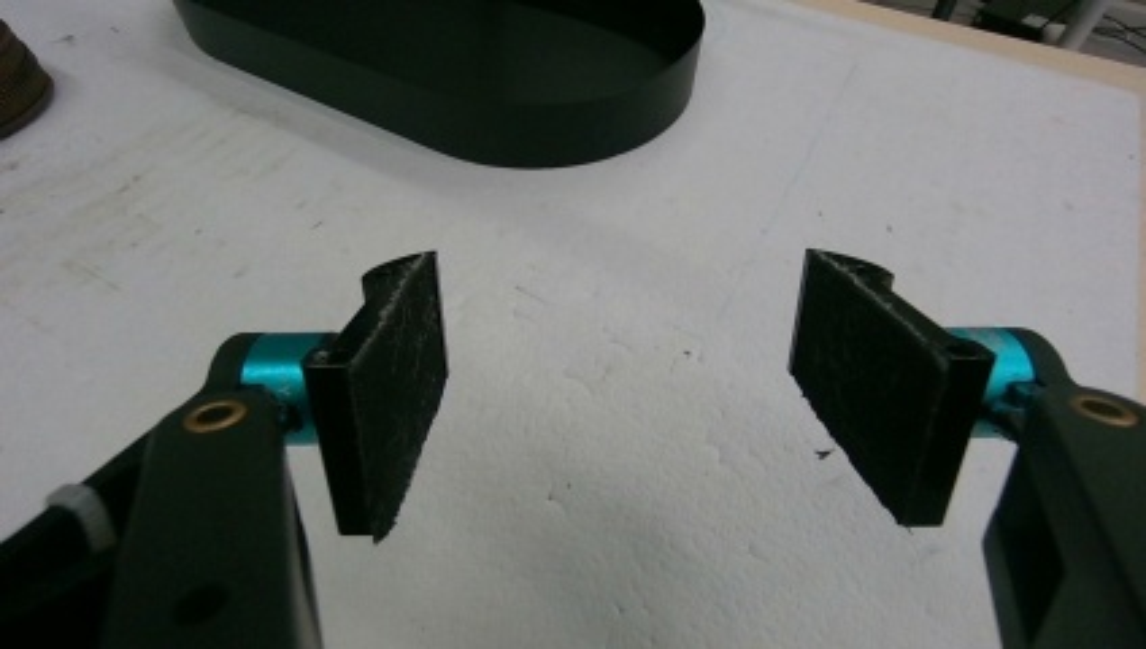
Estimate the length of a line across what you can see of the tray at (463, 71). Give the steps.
Physical span ~ 19.8 cm
Edges: (271, 83), (693, 83)
Span in pixels = 693 - 271 = 422 px
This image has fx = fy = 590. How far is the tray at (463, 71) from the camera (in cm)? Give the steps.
Distance = focal length * physical span / span in pixels = 590 * 19.8 / 422 = 27.7 cm
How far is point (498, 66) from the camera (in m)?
0.294
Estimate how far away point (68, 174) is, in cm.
24.0
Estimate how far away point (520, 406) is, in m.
0.173
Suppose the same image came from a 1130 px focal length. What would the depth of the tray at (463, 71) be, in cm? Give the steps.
Distance = focal length * physical span / span in pixels = 1130 * 19.8 / 422 = 53.0 cm
